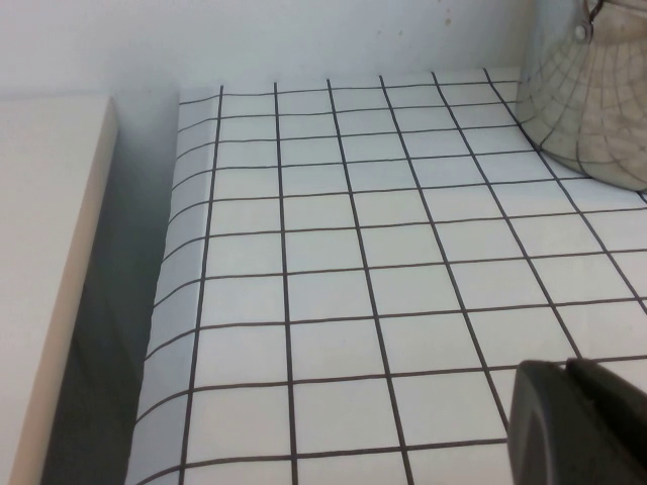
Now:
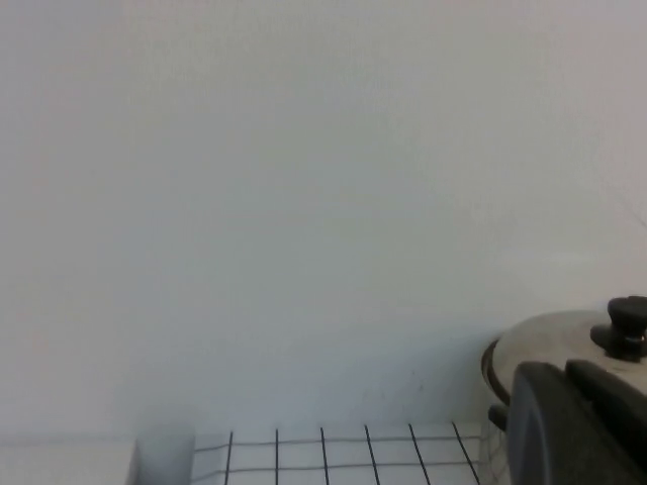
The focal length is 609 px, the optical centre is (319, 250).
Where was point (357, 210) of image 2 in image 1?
out of view
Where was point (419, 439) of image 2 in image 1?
[443, 84]
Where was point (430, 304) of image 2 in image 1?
out of view
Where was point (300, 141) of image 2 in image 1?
out of view
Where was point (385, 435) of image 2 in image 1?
[403, 84]
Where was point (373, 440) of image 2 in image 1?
[389, 87]
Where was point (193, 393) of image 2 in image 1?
[170, 32]
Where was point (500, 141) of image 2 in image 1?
out of view
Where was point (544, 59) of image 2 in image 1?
out of view
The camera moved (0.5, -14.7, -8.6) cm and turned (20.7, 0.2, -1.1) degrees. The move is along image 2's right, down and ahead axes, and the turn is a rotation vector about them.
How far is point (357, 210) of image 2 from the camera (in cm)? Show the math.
Match in image 1: out of view, so can't triangulate
Depth ≈ 60.3 cm
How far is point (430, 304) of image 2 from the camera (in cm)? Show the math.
Match in image 1: out of view, so can't triangulate
Depth ≈ 64.5 cm
